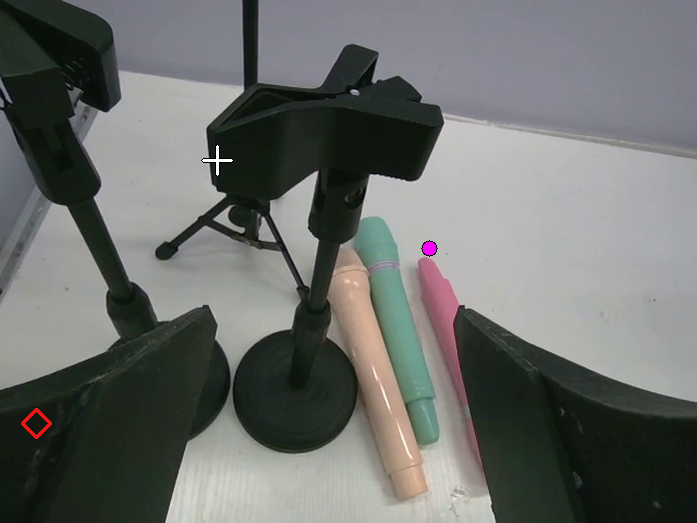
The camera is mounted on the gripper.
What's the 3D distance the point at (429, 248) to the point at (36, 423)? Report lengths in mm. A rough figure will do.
Around 471 millimetres
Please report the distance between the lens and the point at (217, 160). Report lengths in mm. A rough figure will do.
Around 131 millimetres
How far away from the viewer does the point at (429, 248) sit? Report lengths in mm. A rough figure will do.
Around 513 millimetres
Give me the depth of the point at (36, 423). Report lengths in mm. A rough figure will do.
Around 67 millimetres
